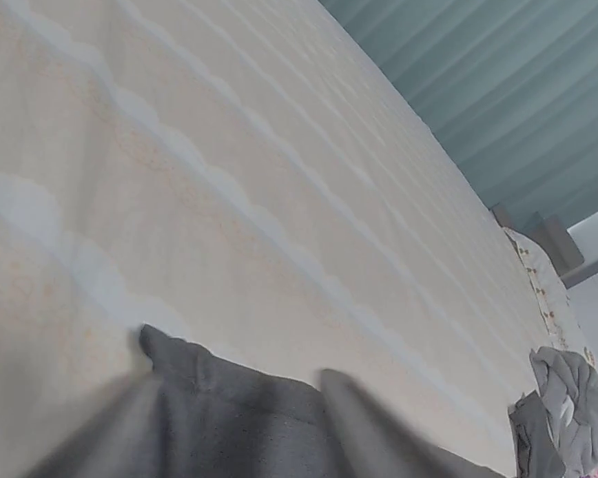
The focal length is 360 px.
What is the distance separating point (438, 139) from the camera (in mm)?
1510

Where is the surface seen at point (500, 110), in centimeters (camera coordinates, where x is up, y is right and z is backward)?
(52.5, 88.3, -139.3)

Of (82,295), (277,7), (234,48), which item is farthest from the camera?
(277,7)

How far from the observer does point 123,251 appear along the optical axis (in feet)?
0.353

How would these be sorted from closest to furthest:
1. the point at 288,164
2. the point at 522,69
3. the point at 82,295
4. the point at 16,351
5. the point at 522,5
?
the point at 16,351
the point at 82,295
the point at 288,164
the point at 522,5
the point at 522,69

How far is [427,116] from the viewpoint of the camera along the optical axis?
4.761 feet

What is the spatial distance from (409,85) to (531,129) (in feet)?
2.023

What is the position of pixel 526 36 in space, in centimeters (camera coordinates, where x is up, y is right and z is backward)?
(76.4, 93.1, -117.2)

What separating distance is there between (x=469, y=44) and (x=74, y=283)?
1.562m

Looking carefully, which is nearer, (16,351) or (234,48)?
(16,351)

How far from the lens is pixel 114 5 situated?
0.165 meters

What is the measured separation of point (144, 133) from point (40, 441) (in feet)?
0.397

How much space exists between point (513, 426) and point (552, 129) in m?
1.574

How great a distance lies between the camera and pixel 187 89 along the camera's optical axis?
18.1 centimetres

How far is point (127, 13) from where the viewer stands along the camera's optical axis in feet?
0.563

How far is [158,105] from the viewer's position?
0.508 feet

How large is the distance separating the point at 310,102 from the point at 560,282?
144.9cm

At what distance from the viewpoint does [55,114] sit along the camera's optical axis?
10.6cm

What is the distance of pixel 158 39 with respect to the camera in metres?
0.182

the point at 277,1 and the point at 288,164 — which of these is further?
the point at 277,1

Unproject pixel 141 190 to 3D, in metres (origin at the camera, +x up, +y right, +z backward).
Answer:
(0.018, -0.059, -0.125)

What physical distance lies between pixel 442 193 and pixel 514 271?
22.62 inches
